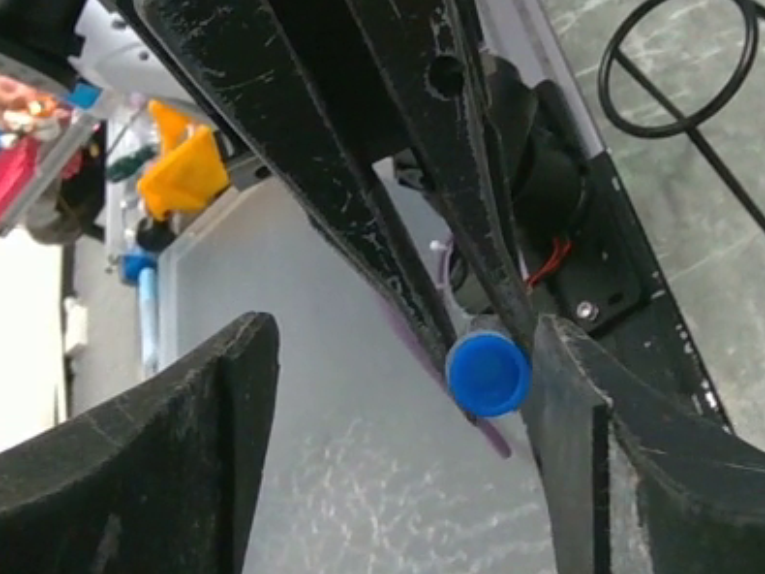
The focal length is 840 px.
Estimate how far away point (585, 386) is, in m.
0.10
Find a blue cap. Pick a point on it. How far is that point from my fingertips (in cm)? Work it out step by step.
Where the fingertips would meet: pixel (406, 327), depth ≈ 14.9 cm
Blue cap: pixel (489, 371), depth ≈ 13.6 cm
Forward = object depth - fingertip depth = 13.6 - 14.9 = -1.3 cm
Right of the fingertips ≈ 1.4 cm
Down from the fingertips ≈ 0.6 cm
Straight-line distance = √(forward² + right² + down²) = √((-1.3)² + 1.4² + 0.6²) = 2.0 cm
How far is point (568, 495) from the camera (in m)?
0.10
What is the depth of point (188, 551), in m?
0.09
